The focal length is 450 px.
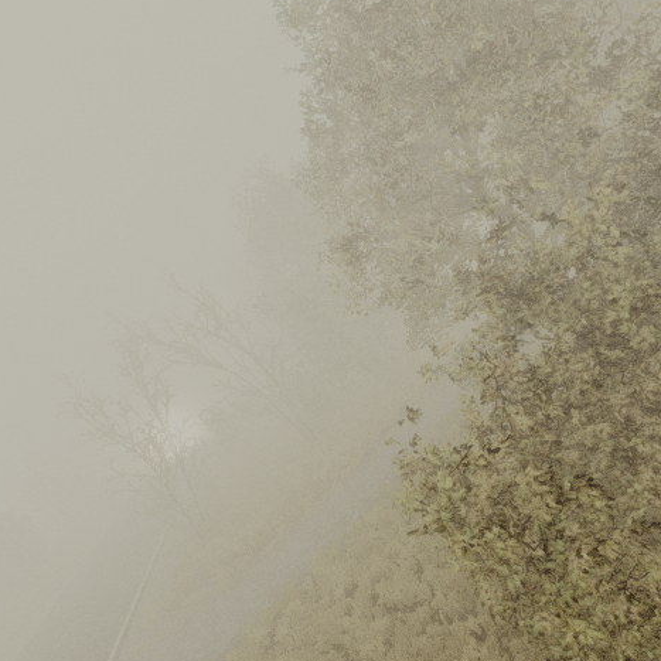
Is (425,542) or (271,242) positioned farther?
(271,242)

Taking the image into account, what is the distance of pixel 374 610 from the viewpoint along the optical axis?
9.87m

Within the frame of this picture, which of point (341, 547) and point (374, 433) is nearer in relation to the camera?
point (341, 547)

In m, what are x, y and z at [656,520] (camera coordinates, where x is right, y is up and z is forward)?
(5.65, -3.34, 8.27)

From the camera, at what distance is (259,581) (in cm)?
1413

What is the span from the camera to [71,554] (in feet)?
101

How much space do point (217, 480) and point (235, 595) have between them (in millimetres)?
11552

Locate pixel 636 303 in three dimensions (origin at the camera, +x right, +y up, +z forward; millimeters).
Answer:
(4359, 373, 6855)

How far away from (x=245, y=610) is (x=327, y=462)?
700cm

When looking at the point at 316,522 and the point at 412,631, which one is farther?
the point at 316,522

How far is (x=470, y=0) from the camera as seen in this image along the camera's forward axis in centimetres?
935

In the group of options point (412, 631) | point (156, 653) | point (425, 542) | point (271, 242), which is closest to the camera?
point (412, 631)

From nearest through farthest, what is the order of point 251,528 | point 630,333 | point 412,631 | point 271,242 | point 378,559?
1. point 630,333
2. point 412,631
3. point 378,559
4. point 251,528
5. point 271,242

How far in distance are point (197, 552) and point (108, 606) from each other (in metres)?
4.31

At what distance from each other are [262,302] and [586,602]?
80.3ft

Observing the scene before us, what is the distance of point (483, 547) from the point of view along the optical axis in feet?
16.1

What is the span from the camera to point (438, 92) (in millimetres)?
9155

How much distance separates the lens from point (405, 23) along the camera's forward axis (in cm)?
823

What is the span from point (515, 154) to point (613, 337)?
3715 millimetres

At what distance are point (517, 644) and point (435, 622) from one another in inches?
58.8

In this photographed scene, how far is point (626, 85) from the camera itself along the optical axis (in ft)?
27.2

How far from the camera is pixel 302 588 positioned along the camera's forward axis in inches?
492

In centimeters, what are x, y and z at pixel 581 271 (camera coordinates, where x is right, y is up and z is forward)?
(387, 91, 739)
